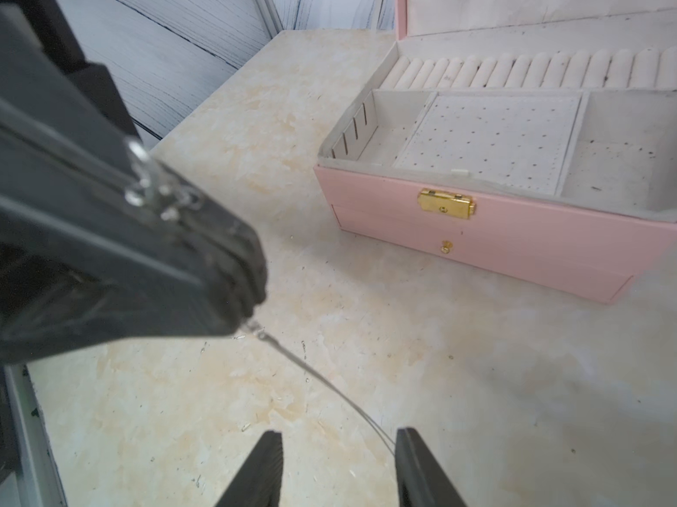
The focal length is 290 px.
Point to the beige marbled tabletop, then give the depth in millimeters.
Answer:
(419, 351), 215 millimeters

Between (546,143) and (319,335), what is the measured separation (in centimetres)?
20.7

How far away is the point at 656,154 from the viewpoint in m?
0.196

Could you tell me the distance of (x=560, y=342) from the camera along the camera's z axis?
0.627 feet

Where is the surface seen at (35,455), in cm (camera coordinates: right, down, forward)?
(-29.8, 18.4, 27.4)

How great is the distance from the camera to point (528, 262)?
198 millimetres

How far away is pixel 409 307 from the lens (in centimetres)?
23.6

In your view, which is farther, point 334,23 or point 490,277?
point 334,23

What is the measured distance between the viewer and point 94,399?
28.8 centimetres

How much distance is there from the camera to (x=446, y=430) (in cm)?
18.5

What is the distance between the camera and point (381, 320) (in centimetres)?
23.7

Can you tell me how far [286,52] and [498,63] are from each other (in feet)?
1.477

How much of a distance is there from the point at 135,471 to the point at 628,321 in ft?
1.259

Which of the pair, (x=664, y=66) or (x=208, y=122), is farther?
(x=208, y=122)

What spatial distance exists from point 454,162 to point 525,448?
17.3 centimetres

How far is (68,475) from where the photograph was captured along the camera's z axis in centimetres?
25.3

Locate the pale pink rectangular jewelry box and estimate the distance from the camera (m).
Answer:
(555, 244), 0.175 m

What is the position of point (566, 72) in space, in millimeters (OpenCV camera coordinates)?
(174, -128, 229)

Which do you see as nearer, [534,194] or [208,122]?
[534,194]
